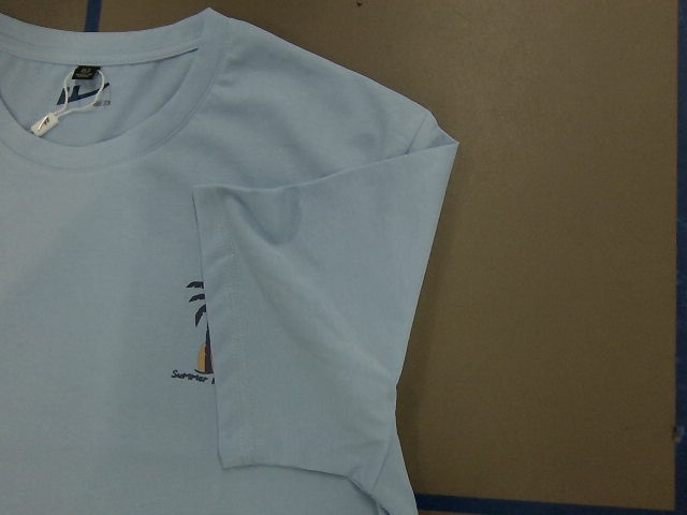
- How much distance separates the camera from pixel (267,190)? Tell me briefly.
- Close to 12.8 inches.
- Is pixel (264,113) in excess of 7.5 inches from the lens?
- yes
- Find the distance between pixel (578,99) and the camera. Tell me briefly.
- Estimated at 12.7 inches.
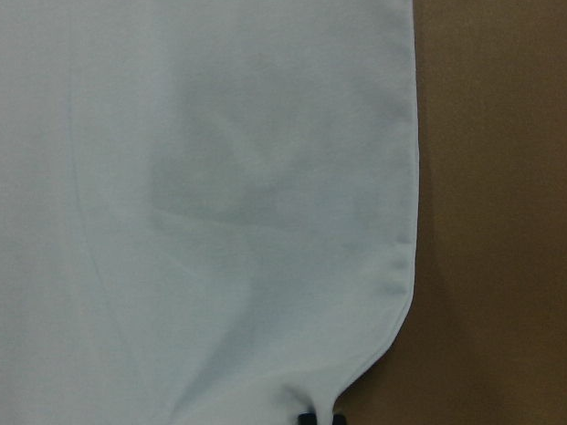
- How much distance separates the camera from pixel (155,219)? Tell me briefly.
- Close to 9.2 inches.
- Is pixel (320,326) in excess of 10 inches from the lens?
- no
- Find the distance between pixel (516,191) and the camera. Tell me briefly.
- Estimated at 7.8 inches.
